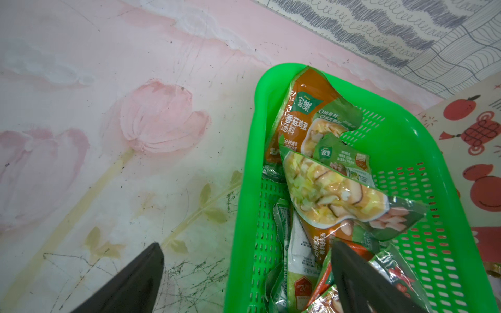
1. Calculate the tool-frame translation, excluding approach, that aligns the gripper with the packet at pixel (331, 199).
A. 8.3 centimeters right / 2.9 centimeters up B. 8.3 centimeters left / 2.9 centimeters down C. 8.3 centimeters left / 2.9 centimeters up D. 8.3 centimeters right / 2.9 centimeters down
D. 8.3 centimeters right / 2.9 centimeters down
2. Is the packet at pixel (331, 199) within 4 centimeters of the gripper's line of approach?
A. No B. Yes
A. No
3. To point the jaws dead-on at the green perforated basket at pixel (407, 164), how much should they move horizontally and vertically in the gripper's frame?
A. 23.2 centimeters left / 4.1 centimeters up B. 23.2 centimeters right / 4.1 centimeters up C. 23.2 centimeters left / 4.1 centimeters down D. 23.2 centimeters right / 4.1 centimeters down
D. 23.2 centimeters right / 4.1 centimeters down
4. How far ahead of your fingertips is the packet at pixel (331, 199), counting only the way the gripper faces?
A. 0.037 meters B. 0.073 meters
B. 0.073 meters
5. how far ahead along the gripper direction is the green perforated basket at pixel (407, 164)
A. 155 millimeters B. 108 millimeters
A. 155 millimeters
